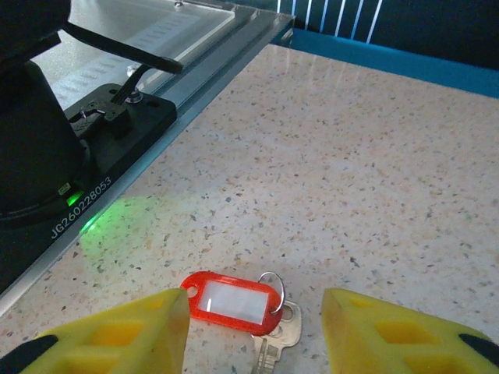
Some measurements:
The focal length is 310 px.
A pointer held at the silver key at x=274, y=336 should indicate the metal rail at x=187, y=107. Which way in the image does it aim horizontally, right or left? left
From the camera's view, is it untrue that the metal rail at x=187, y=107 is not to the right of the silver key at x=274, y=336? no
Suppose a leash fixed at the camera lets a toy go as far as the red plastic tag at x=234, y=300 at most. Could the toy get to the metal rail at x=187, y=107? no
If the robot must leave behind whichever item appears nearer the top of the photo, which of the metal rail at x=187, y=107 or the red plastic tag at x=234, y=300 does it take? the red plastic tag
